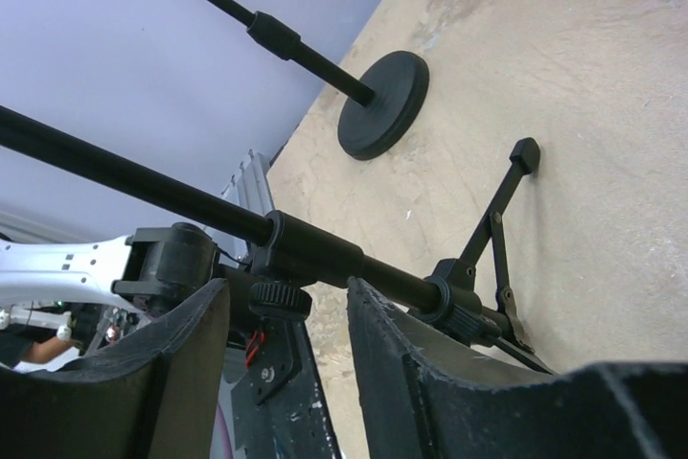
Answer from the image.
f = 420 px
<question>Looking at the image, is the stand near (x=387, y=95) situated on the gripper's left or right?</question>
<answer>Right</answer>
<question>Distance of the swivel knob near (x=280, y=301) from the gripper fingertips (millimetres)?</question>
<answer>~8 millimetres</answer>
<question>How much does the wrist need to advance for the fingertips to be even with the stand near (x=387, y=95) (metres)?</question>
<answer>~0.268 metres</answer>
